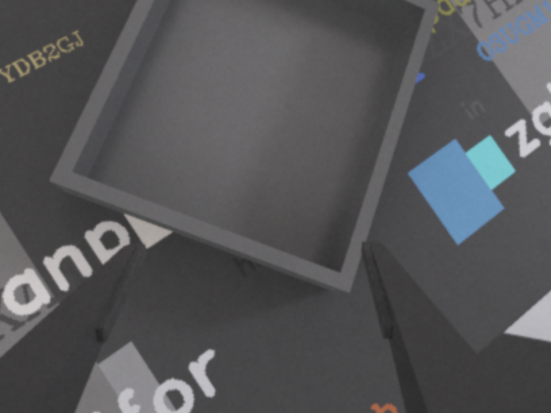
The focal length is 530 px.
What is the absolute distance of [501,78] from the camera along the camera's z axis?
12.49 inches

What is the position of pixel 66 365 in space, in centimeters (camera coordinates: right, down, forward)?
(-4.2, 3.2, 11.1)

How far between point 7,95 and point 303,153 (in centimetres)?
15.4

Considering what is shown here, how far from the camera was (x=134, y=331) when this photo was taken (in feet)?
0.872

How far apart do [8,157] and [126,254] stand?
14.8cm

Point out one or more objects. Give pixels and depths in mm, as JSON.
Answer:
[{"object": "tray", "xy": [253, 97], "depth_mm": 287}]

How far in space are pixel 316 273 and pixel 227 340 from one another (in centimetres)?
6.1

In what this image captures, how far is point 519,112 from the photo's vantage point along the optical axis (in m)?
0.316

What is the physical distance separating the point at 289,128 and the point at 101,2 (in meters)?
0.123

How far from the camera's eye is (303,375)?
0.907ft

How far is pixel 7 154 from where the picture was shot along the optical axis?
266 mm

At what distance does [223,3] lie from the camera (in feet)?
0.953

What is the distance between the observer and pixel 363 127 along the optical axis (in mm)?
295

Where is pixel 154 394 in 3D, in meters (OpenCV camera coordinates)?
(-0.058, 0.090, 0.264)

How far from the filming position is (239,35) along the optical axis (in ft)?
0.951
